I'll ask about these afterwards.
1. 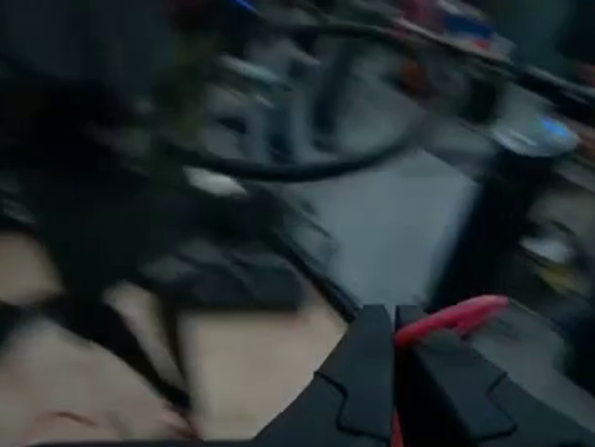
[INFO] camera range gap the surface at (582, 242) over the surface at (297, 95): 0.6 metres.
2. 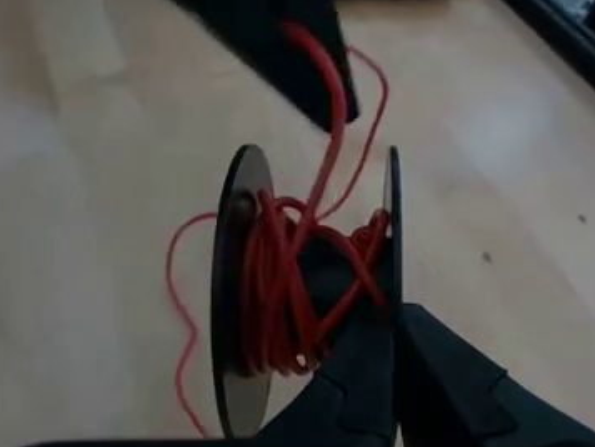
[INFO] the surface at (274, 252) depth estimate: 0.1 metres.
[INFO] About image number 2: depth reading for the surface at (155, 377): 0.2 metres.
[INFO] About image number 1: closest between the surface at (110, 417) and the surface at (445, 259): The surface at (110, 417).
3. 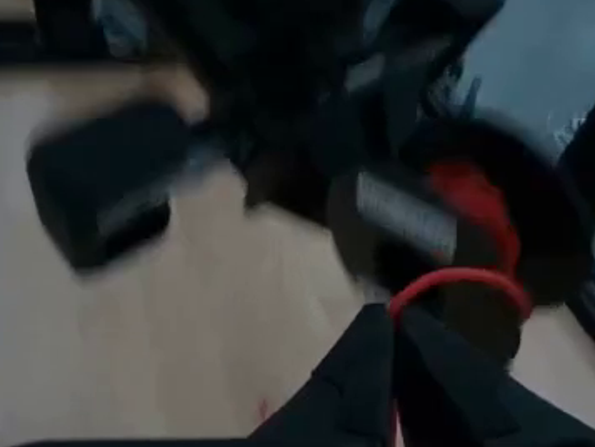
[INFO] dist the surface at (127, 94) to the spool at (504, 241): 0.5 metres.
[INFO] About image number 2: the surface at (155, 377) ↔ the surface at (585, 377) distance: 0.2 metres.
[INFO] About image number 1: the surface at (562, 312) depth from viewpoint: 2.4 metres.
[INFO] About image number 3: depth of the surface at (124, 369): 0.4 metres.
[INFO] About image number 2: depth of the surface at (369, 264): 0.1 metres.
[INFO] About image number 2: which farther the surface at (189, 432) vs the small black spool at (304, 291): The surface at (189, 432).
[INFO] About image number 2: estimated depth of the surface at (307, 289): 0.1 metres.
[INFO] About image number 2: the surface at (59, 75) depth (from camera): 0.3 metres.
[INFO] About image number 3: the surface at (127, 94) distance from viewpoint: 0.6 metres.
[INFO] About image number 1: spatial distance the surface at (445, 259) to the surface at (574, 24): 2.0 metres.
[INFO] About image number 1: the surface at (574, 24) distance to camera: 2.5 metres.
